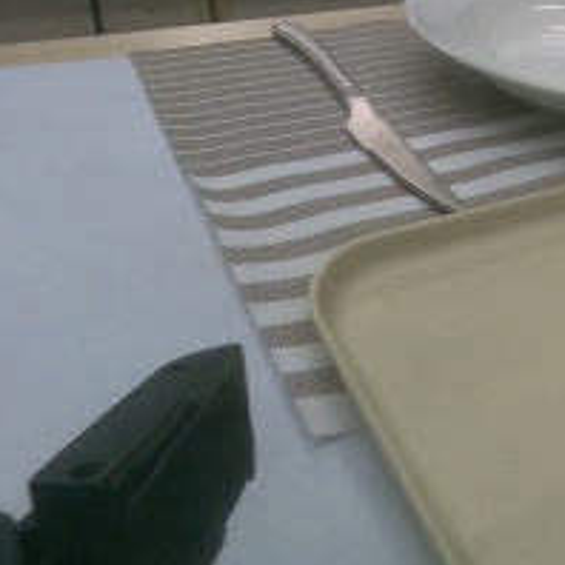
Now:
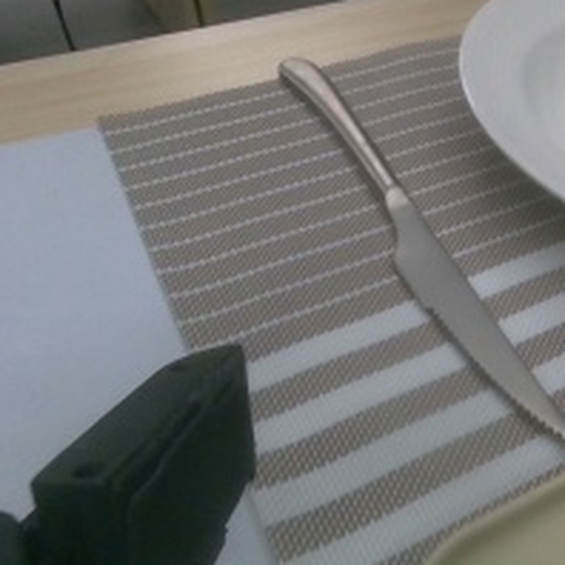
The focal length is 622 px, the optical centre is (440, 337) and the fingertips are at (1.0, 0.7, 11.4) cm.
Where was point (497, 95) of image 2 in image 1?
[436, 17]
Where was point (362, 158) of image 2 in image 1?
[331, 75]
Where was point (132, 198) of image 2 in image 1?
[150, 92]
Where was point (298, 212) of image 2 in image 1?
[279, 103]
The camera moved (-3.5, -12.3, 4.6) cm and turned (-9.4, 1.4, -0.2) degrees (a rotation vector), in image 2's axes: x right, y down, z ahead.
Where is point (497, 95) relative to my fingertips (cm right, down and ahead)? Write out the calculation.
Same point in image 1: (436, 17)
Lens distortion: small
Without the rotation = (436, 17) rotated by (9.4, -1.4, 0.2) degrees = (421, -126)
Parallax in y = -126 − 95 = -221 px
Pixels from centre = -126 − 337 = -463 px
Depth = (focal length × move down − pixels from centre × move ahead) / parallax = (622 × (-12.3) − (-463) × 4.6) / (-221) = (-7650.6 − (-2129.8)) / (-221) = -5520.8 / (-221) = 25.0 cm
Right of the camera = (x − centre x) × depth / focal length = (497 − 440) × 25.0 / 622 = 2.3 cm
Down from the camera = (y − centre y) × depth / focal length = (95 − 337) × 25.0 / 622 = -9.7 cm
Offset = (right, down, depth) − fingertips = (2.3, -9.7, 25.0) − (1.0, 0.7, 11.4) = (1.3, -10.4, 13.6) cm
If I closed now, would that point be between the fingertips? no
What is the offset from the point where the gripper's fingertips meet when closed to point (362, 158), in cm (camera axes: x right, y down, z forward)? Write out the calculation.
Same point in image 1: (331, 75)
Lens distortion: small
Without the rotation = (331, 75) rotated by (9.4, -1.4, 0.2) degrees = (306, -57)
Parallax in y = -57 − 158 = -215 px
Pixels from centre = -57 − 337 = -394 px
Depth = (focal length × move down − pixels from centre × move ahead) / parallax = (622 × (-12.3) − (-394) × 4.6) / (-215) = (-7650.6 − (-1812.4)) / (-215) = -5838.2 / (-215) = 27.2 cm
Right of the camera = (x − centre x) × depth / focal length = (362 − 440) × 27.2 / 622 = -3.4 cm
Down from the camera = (y − centre y) × depth / focal length = (158 − 337) × 27.2 / 622 = -7.8 cm
Offset = (right, down, depth) − fingertips = (-3.4, -7.8, 27.2) − (1.0, 0.7, 11.4) = (-4.4, -8.5, 15.8) cm
If I closed now, would that point be between the fingertips? no
